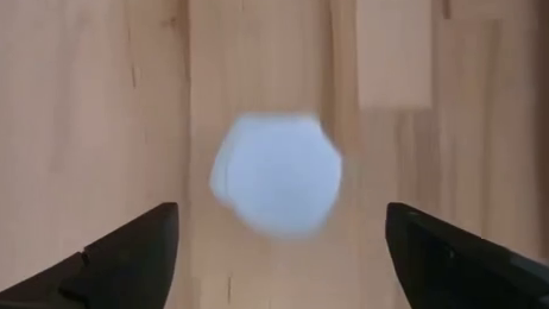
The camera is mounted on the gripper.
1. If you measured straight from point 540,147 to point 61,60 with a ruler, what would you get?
26.9 cm
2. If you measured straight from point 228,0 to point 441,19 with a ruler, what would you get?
11.8 cm
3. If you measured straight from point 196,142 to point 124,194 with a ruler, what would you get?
4.9 cm
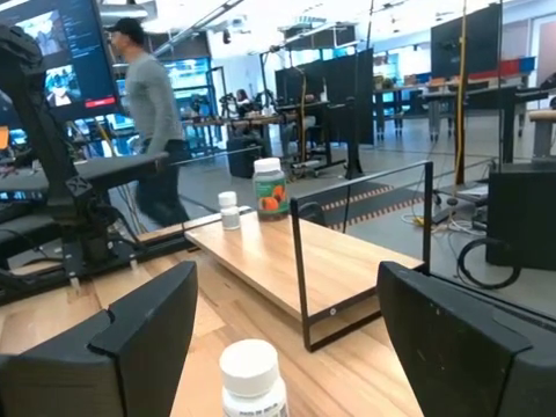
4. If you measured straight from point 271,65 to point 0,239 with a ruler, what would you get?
465.9 cm
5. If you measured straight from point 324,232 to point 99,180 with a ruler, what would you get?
67.7 cm
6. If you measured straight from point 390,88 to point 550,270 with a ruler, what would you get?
277.6 cm
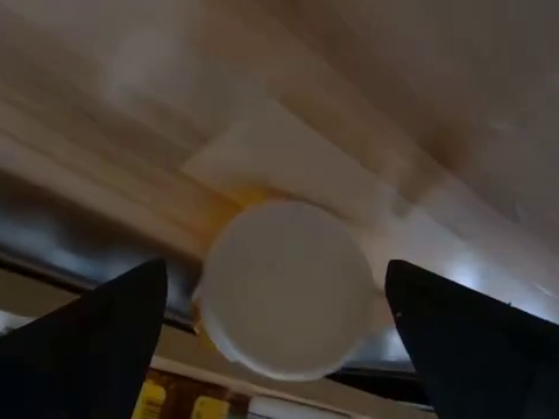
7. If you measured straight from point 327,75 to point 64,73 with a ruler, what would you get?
5.6 cm
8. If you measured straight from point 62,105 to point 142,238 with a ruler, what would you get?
7.4 cm
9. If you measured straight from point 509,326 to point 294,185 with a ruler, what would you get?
5.5 cm
